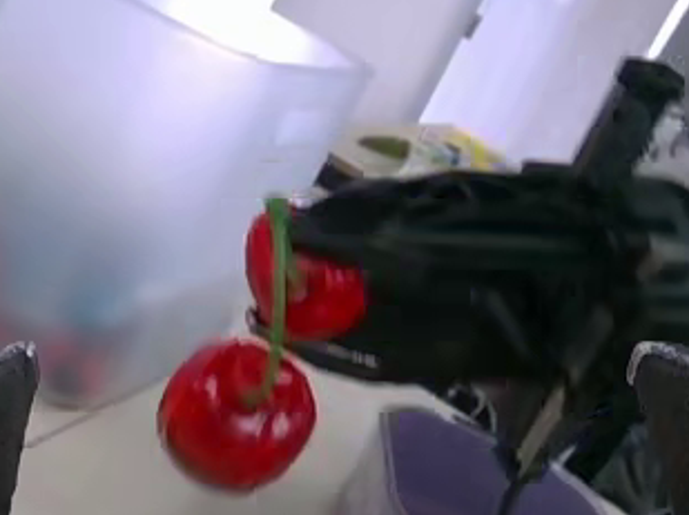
Depth estimate for the green stem, please. Give it in metres. Tell me briefly. -> The green stem lies at roughly 0.171 m from the camera.
The green stem @ 279,210 and the cherry @ 235,429: distance in metres? Tell me briefly. -> The direct distance between the green stem @ 279,210 and the cherry @ 235,429 works out to 0.048 m.
Set the gripper width for the cherry @ 235,429: how wide is it in metres? Tell me briefly. -> The cherry @ 235,429 measures 0.025 m across.
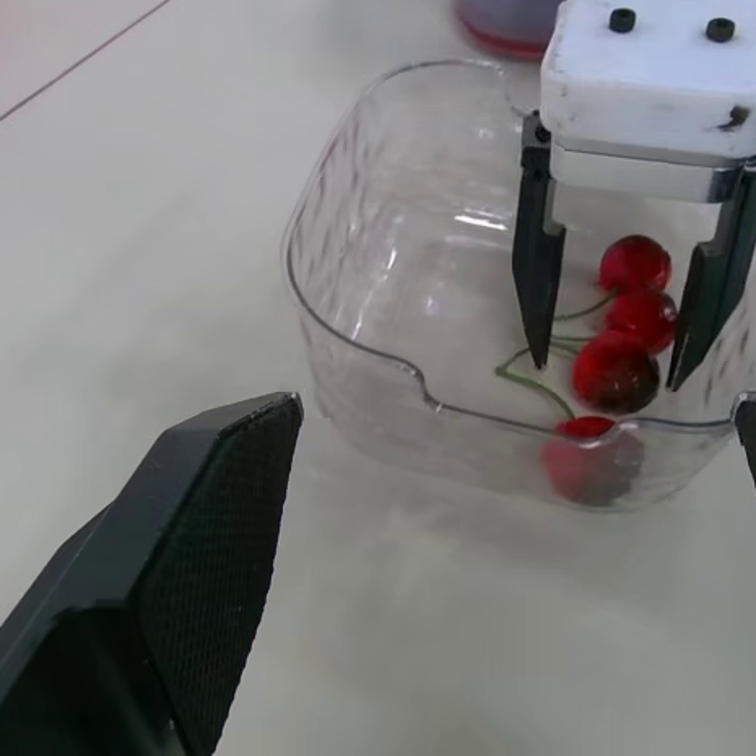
Depth estimate for the cherry @ 634,264, please. Give it in metres. Tell me briefly. -> The cherry @ 634,264 lies at roughly 0.271 m from the camera.
The green stem @ 504,373 and the cherry @ 634,264: distance in metres? Tell me briefly. -> The direct distance between the green stem @ 504,373 and the cherry @ 634,264 works out to 0.073 m.
